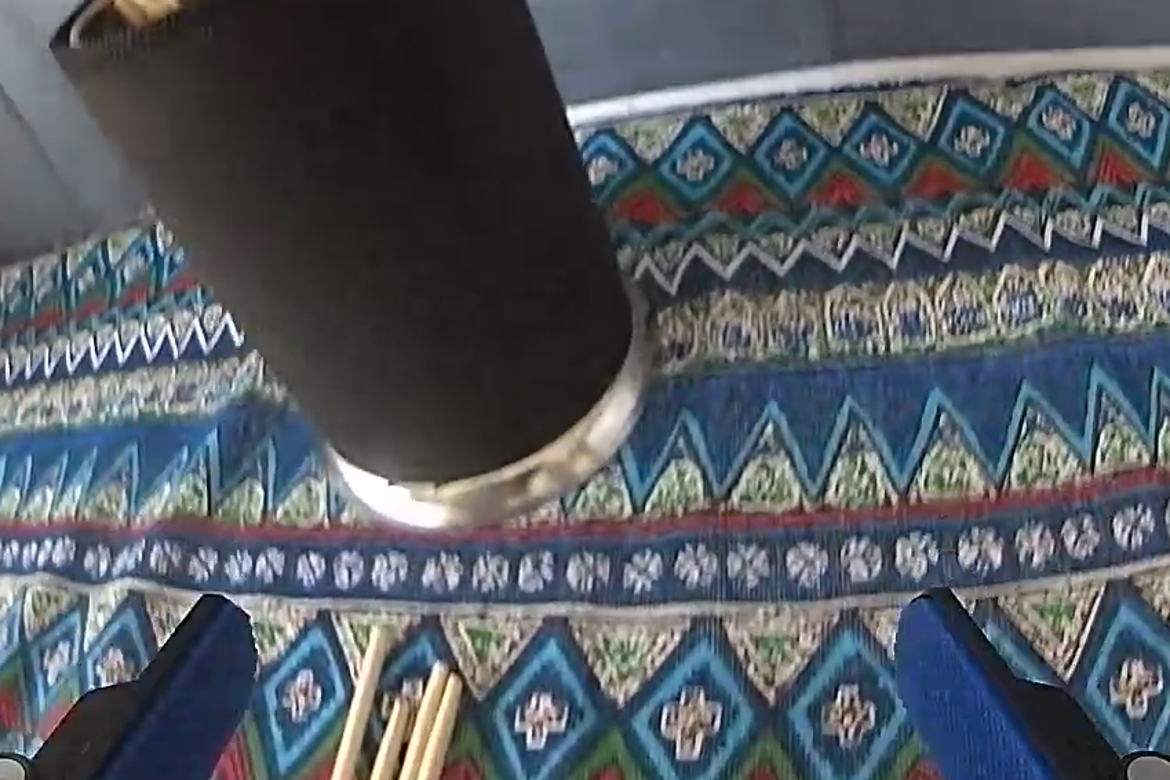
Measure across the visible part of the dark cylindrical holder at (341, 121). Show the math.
True span ≈ 9.7 cm
Edges: (197, 269), (569, 131)
Apparent span = √((569 − 197)² + (269 − 131)²) = 397 px
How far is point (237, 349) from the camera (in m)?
0.332
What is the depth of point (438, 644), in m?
0.221
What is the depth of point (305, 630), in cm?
23.5
